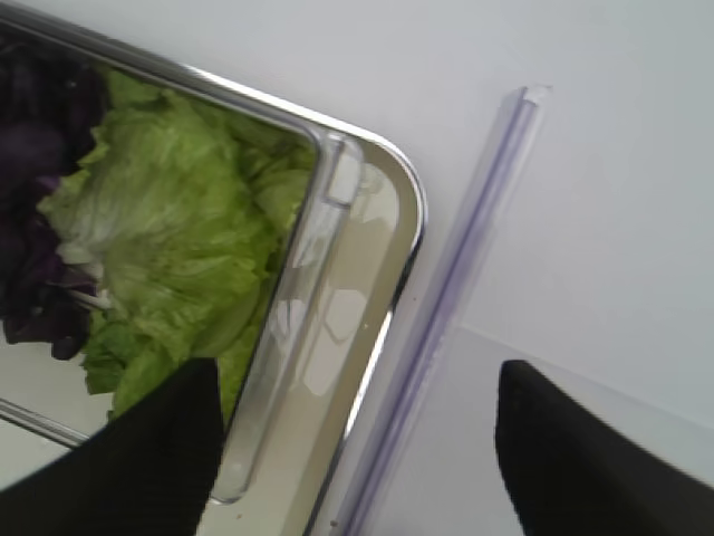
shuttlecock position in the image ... not in view
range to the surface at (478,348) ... 22 cm
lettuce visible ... Y
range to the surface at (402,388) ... 23 cm
